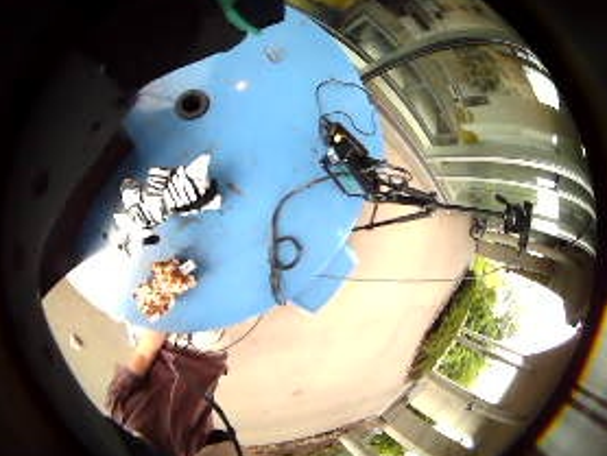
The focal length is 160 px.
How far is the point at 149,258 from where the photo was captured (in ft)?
0.858

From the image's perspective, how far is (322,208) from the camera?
1.481 feet

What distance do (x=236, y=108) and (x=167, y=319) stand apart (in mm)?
521

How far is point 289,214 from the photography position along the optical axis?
407mm

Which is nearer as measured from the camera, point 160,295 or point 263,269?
point 160,295

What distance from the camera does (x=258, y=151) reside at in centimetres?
33.7

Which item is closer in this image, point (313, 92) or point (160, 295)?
point (160, 295)

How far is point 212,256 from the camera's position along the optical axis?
0.331 metres

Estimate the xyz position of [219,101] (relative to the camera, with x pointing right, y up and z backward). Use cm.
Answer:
(-17.6, 27.0, -26.5)

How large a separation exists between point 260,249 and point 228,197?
5.69 inches

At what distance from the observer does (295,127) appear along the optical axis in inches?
14.36

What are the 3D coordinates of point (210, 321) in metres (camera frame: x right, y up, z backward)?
(-0.235, -0.242, -0.348)

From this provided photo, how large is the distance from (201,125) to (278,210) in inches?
10.04

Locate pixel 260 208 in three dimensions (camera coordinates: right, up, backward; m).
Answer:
(-0.097, 0.045, -0.367)

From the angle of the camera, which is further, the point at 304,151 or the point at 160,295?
the point at 304,151

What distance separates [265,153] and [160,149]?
0.744 ft

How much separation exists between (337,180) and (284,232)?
0.198 meters

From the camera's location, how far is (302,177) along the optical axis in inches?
15.87

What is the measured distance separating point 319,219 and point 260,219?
0.545 feet

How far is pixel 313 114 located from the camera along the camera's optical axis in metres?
0.379

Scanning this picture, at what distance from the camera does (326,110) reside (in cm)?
39.4
